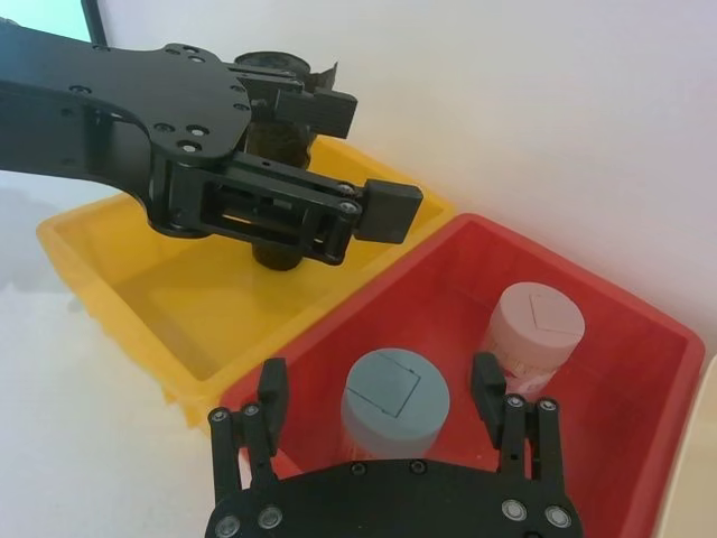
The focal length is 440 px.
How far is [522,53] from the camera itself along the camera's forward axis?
0.954 ft

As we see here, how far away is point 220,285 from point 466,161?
0.718 feet

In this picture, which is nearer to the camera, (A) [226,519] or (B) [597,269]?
(A) [226,519]

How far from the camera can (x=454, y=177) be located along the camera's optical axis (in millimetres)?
370

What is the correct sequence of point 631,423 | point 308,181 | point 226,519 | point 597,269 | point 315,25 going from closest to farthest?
point 226,519 → point 308,181 → point 631,423 → point 597,269 → point 315,25

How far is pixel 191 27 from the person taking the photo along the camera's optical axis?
1.610 feet

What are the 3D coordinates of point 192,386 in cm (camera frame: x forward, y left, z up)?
(20.8, 7.7, -5.5)

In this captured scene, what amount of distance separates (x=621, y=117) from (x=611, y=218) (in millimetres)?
69

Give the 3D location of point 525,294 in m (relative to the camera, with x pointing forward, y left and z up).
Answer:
(0.248, -0.096, -0.014)

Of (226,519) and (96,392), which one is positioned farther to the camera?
(96,392)

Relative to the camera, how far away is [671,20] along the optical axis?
23.3 centimetres

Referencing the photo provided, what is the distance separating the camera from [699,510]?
25.1 cm

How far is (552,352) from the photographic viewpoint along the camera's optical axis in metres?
0.230

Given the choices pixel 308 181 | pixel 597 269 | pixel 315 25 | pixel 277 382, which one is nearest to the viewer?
pixel 308 181

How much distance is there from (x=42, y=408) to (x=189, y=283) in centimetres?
12.2

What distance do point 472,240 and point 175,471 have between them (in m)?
0.246

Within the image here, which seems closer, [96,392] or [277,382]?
[277,382]

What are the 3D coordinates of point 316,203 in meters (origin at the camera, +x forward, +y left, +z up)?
(0.125, 0.011, 0.019)

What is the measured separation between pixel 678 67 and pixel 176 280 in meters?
0.352

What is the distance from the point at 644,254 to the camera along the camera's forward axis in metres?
0.300

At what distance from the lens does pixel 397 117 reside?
37.8cm

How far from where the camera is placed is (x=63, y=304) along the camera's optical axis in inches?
12.43

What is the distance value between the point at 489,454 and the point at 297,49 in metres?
0.371
